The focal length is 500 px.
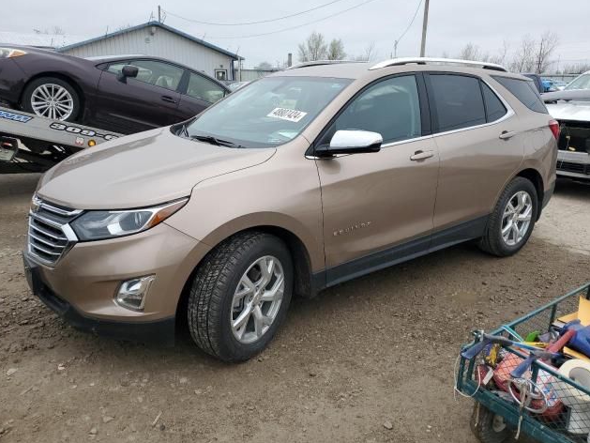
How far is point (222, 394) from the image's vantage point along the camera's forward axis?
273 centimetres

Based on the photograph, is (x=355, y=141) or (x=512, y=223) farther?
(x=512, y=223)

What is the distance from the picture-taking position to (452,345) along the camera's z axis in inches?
128

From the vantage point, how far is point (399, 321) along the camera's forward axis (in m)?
3.56

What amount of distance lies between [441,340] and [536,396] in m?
1.28

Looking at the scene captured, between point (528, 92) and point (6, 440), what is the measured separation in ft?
16.1

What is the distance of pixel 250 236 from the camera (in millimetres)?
2818

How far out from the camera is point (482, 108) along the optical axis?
4.29 meters

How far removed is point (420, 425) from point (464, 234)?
2.07m

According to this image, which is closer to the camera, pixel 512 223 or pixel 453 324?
pixel 453 324

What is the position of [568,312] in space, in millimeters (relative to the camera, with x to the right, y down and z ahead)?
(1788, 591, 3280)

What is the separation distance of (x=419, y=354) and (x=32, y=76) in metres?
5.44

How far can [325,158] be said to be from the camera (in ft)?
10.3

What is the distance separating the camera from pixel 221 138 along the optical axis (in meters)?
3.35

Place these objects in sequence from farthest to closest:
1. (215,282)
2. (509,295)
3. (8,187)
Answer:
(8,187)
(509,295)
(215,282)

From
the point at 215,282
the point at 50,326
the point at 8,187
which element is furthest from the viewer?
the point at 8,187

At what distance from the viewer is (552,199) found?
24.0ft

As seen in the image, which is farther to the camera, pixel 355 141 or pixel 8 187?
pixel 8 187

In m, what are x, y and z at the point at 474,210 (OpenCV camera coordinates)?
(1.50, -0.09, 4.21)

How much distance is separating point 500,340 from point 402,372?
93 cm

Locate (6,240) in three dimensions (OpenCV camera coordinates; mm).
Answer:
(-2756, 183, 4787)

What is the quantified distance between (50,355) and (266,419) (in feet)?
4.61

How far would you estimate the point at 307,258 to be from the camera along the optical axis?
3118 mm
